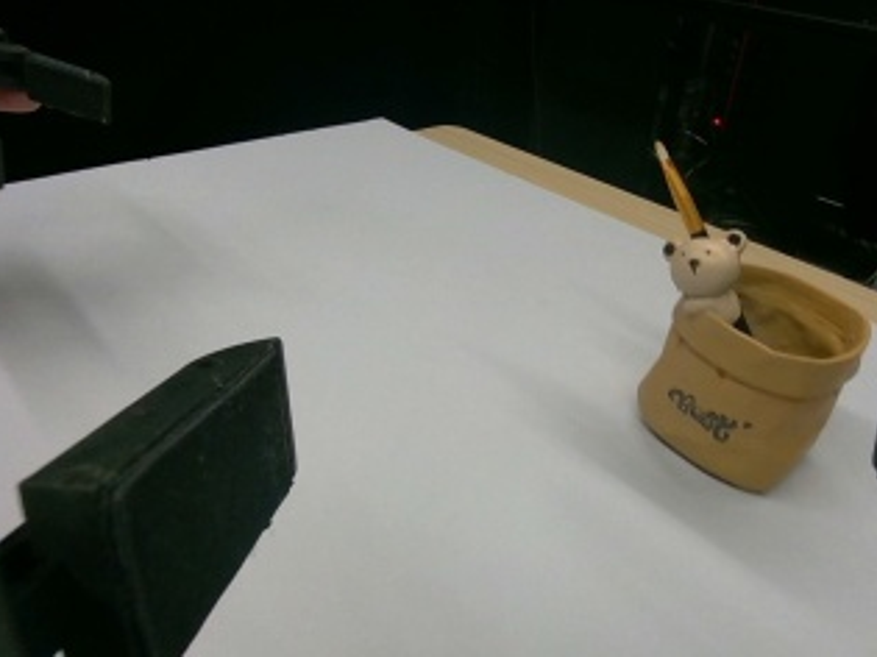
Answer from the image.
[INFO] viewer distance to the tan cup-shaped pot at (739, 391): 24.4 centimeters
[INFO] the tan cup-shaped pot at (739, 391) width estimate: 7.1 centimeters
